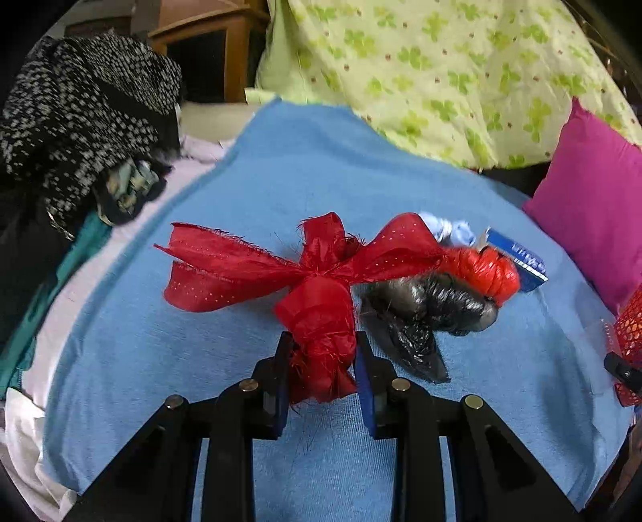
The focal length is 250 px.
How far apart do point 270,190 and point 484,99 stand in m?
0.877

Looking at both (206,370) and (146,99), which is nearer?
(206,370)

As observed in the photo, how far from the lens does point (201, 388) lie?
0.139 m

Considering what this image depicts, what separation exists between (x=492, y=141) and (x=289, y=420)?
3.257ft

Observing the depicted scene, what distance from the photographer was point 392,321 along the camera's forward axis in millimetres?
177

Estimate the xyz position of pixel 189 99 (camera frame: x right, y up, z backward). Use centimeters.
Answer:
(-46.4, 62.8, -61.9)

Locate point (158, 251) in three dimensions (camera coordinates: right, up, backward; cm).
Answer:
(-17.4, 2.7, -22.3)

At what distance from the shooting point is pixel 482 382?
15.5 centimetres

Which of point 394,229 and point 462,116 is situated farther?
point 462,116

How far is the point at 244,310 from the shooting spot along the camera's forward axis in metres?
0.187

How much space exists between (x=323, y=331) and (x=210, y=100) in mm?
908

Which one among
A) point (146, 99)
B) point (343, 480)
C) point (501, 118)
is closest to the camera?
point (343, 480)

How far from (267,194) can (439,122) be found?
0.703 metres

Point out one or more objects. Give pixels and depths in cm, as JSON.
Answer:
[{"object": "blue blanket", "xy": [200, 340], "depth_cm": 16.3}, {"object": "pale blue scrap", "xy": [450, 231], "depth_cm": 24.3}, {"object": "black plastic bag", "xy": [424, 310], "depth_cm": 17.1}, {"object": "red ribbon bow", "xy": [317, 277], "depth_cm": 11.8}, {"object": "red plastic bag", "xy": [480, 269], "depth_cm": 19.0}]

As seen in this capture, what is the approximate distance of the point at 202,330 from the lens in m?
0.169

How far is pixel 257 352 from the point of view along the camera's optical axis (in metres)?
0.163

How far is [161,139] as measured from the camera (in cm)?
35.8

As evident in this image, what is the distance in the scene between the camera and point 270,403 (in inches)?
2.78
